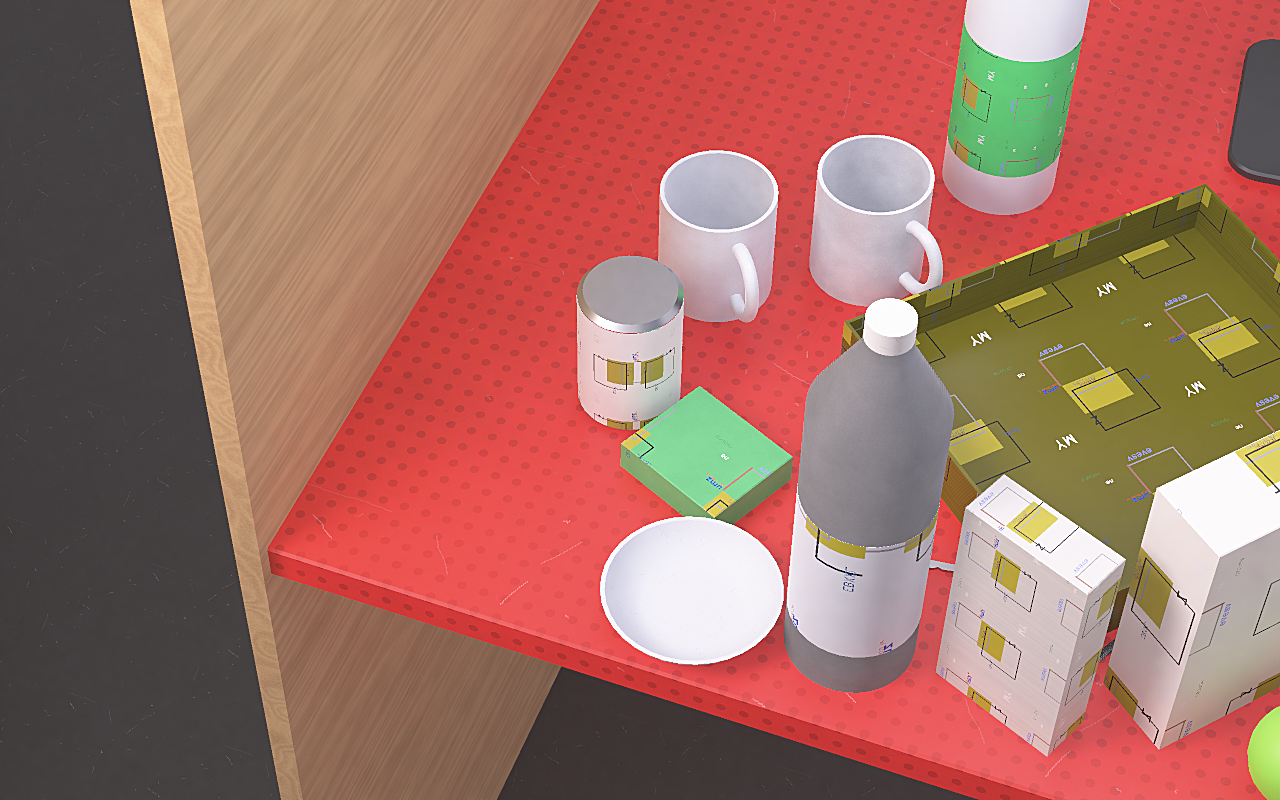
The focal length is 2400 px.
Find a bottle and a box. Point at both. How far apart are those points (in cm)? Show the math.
Bottle: at (867, 506), depth ≈ 142.3 cm
Box: at (1027, 613), depth ≈ 146.2 cm
Gap in the image plane ≈ 12.1 cm
Depth gap = 146.2 - 142.3 = 3.9 cm
Straight-line distance = √(gap in the image plane² + depth gap²) = √(12.1² + 3.9²) = 12.7 cm
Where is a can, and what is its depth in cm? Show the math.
Pixel: (629, 341)
Opposite edges: (630, 256), (630, 430)
Apparent size = 430 - 256 = 174 px
Actual size ≈ 12.6 cm
Depth = focal length × actual size / apparent size = 2400 × 12.6 / 174 = 173.8 cm
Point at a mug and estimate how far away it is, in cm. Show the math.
Pixel: (714, 257)
Opposite edges: (715, 321), (719, 150)
Apparent size = √((719 - 715)² + (321 - 150)²) = 171 px
Actual size ≈ 12.6 cm
Depth = focal length × actual size / apparent size = 2400 × 12.6 / 171 = 176.8 cm
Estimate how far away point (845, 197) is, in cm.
182.2
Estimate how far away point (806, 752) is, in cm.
250.6
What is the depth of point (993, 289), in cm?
178.0
